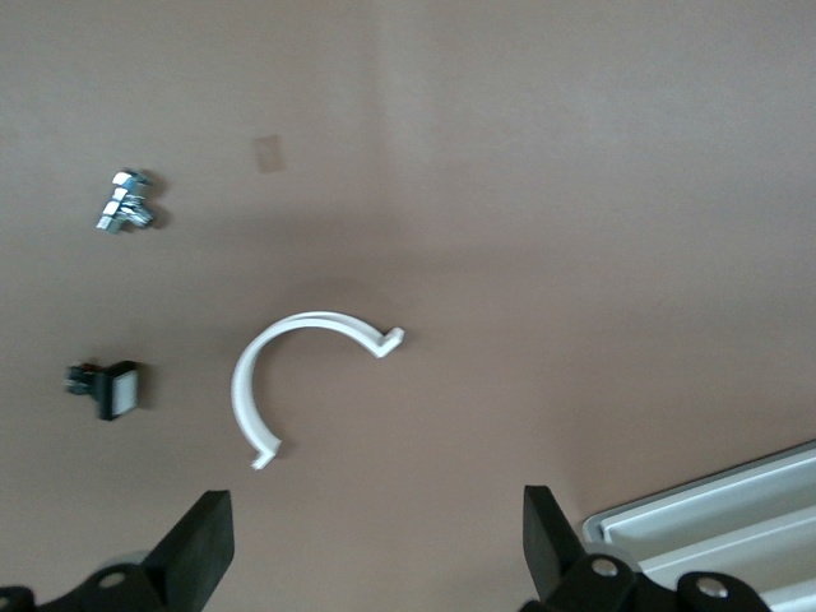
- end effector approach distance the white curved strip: 0.287 m
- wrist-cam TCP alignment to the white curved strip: left: 0.038 m, up: 0.020 m
